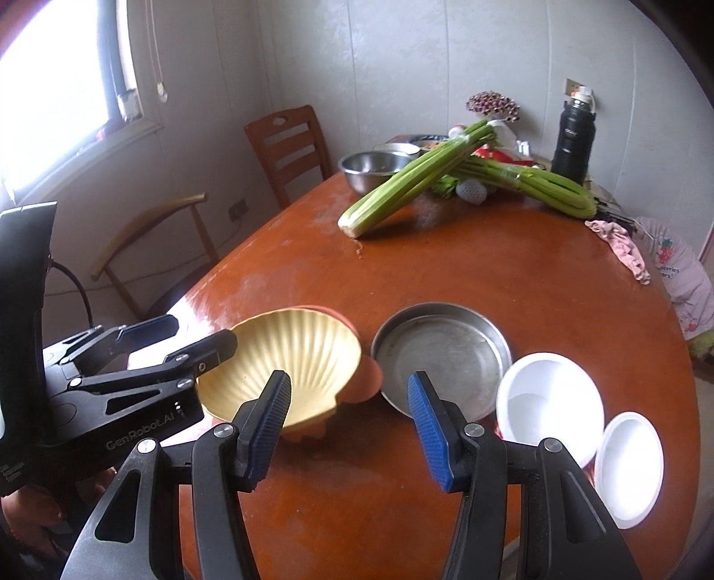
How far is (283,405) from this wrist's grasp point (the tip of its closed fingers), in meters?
0.037

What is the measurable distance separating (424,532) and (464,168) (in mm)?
556

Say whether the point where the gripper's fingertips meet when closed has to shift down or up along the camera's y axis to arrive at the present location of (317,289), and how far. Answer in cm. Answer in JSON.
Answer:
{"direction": "up", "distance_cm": 5.7}

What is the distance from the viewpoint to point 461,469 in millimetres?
65

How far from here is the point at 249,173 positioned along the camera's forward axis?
116.0 centimetres

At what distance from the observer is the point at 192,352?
0.130 metres

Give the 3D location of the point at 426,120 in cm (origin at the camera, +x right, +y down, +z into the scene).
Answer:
(30.4, -75.3, 91.1)

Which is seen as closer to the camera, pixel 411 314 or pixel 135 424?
pixel 135 424

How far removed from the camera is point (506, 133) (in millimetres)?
488

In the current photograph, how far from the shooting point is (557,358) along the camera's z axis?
0.188 m

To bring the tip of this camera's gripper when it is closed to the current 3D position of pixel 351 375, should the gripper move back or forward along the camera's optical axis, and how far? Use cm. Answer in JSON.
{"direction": "forward", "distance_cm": 8.4}

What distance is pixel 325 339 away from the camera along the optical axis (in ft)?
0.869

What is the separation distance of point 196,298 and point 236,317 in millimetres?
94

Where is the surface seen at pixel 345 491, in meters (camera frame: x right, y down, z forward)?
(-0.005, 0.150, 0.185)

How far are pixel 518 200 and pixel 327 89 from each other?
0.984 m

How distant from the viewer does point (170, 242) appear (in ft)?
2.849

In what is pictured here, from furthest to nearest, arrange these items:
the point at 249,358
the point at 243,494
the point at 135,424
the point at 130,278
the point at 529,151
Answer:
1. the point at 130,278
2. the point at 529,151
3. the point at 249,358
4. the point at 243,494
5. the point at 135,424

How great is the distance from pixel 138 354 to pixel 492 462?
1.348ft

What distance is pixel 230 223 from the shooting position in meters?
1.164

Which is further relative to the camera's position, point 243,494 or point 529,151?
point 529,151

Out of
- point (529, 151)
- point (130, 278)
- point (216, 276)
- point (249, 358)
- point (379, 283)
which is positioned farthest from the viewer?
point (130, 278)

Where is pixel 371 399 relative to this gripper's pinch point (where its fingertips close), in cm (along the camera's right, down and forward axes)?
(1.6, 4.9, 11.2)

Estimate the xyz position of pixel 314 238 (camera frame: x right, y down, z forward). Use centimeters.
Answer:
(-6.0, -10.7, 43.3)

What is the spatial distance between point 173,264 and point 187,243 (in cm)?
10.0

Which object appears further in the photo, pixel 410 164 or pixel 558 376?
pixel 410 164

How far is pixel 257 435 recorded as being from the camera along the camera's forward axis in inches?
3.01

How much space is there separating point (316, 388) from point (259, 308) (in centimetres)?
15.0
